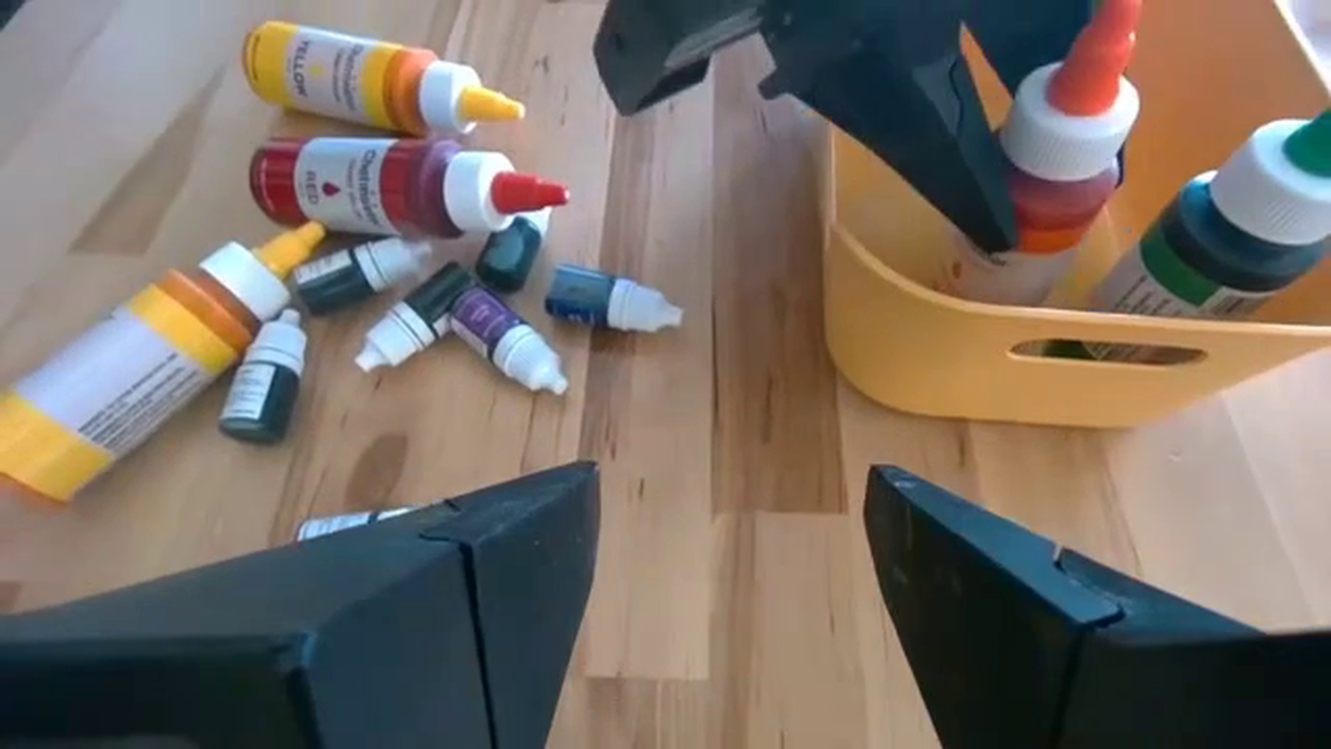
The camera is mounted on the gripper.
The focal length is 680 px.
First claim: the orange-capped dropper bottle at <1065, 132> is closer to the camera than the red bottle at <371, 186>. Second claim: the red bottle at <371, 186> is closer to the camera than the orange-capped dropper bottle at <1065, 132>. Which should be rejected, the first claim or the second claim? the second claim
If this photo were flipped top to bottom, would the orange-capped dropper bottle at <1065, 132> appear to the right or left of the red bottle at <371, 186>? right
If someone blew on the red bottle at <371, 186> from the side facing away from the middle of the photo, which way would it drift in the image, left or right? right
